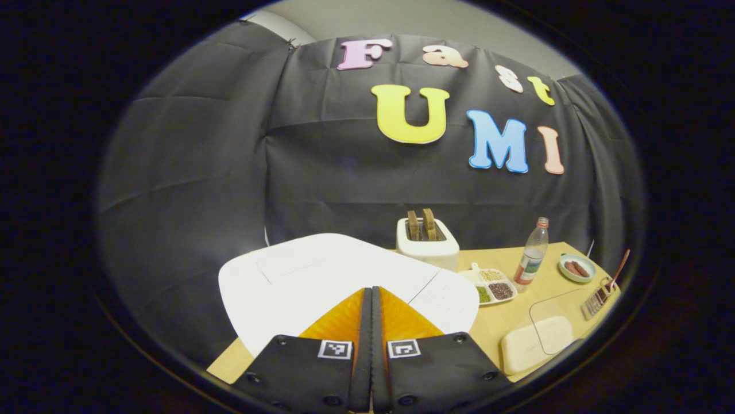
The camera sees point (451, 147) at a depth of 0.666m.
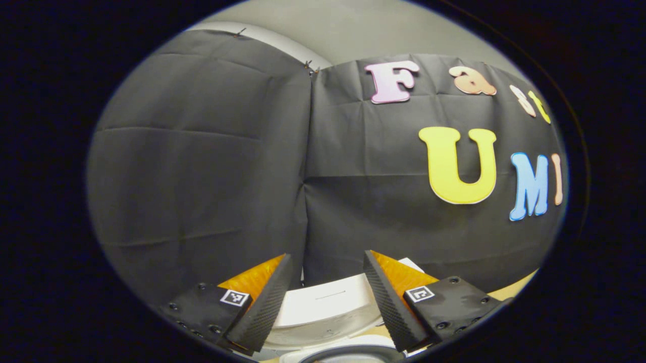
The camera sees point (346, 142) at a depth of 0.721m.
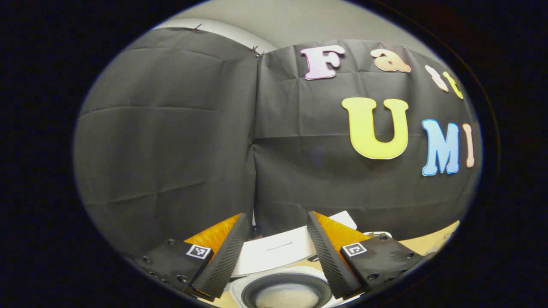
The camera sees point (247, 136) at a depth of 0.846m.
